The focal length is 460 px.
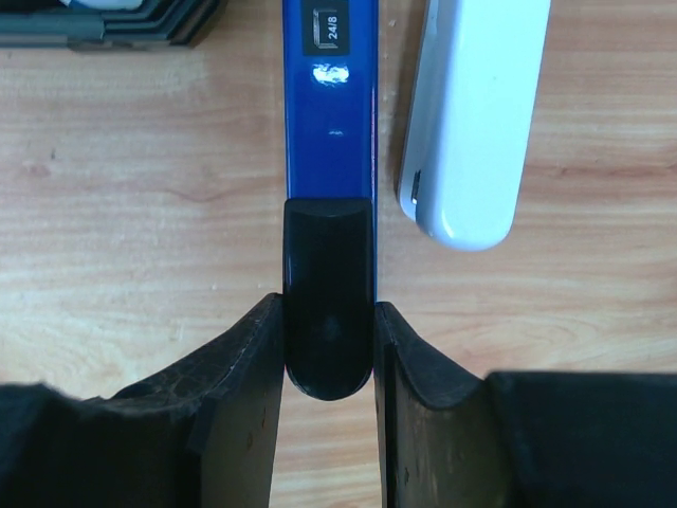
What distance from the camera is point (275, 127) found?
0.17m

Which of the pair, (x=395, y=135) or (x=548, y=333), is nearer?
(x=395, y=135)

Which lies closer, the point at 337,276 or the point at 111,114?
the point at 337,276

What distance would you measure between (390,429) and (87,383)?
165 millimetres

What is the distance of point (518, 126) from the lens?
132 mm

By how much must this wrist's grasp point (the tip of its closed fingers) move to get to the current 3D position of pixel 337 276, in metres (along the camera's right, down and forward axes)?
(0.003, -0.011, -0.018)

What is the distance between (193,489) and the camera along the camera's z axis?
0.215 ft

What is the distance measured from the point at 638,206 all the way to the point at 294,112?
159 mm

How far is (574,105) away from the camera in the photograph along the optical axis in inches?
6.95

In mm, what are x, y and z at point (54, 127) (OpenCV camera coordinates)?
(-104, -46, 166)

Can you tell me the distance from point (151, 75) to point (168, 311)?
9.4cm

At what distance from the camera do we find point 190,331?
199 millimetres

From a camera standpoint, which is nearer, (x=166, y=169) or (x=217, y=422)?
(x=217, y=422)

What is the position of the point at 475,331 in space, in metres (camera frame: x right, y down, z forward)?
(0.064, 0.036, 0.210)

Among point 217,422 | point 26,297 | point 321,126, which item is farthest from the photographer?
point 26,297

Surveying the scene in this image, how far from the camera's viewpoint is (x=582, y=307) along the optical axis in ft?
0.69

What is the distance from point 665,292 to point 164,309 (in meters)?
0.23

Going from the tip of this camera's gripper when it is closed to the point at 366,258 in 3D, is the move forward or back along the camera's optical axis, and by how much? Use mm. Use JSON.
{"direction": "back", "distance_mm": 18}

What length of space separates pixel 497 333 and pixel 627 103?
0.366 ft

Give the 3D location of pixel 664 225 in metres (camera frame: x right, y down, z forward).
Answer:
(0.146, -0.013, 0.198)

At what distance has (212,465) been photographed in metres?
0.07

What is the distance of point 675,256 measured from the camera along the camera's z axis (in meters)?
0.20

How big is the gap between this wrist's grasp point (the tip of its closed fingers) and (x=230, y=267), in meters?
0.06

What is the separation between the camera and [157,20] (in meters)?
0.12

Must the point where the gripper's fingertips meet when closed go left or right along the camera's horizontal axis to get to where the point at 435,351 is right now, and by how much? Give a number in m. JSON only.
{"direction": "right", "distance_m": 0.023}

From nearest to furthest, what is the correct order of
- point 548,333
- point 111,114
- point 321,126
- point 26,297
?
point 321,126 < point 111,114 < point 26,297 < point 548,333

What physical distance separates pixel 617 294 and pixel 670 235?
0.113 feet
